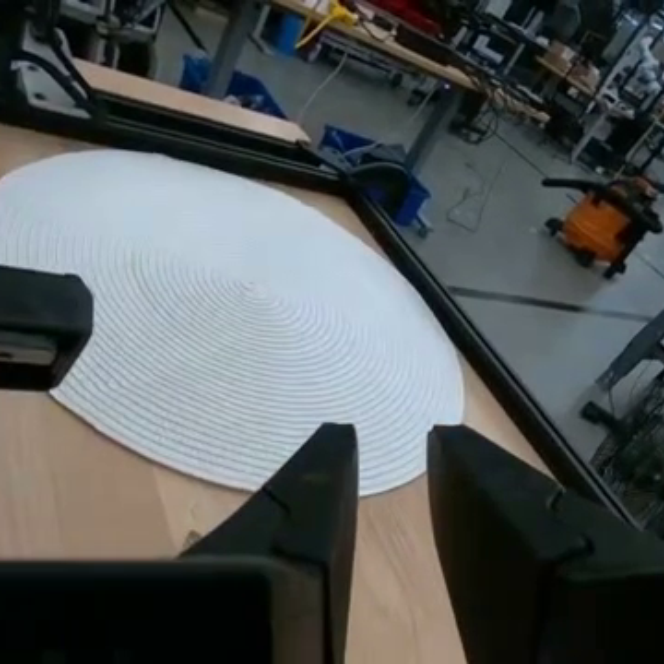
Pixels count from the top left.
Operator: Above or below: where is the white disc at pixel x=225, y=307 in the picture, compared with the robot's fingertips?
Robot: above
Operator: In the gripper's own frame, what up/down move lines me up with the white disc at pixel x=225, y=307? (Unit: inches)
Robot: down by 2.9
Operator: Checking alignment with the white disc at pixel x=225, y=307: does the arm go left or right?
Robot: left
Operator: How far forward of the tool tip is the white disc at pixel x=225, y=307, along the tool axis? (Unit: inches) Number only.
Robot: 12.0
